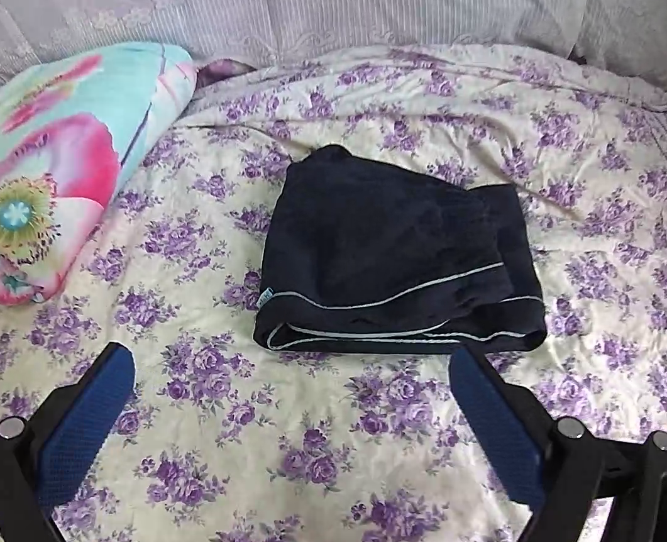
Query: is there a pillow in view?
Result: Yes, there's one at the left edge.
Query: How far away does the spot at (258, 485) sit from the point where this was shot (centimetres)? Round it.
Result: About 25cm.
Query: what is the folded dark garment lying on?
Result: a floral bedspread
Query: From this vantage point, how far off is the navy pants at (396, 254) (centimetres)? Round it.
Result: About 35cm.
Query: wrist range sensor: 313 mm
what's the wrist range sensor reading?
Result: 313 mm
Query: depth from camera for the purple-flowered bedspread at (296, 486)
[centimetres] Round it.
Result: About 25cm.
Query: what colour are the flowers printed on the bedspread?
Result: purple
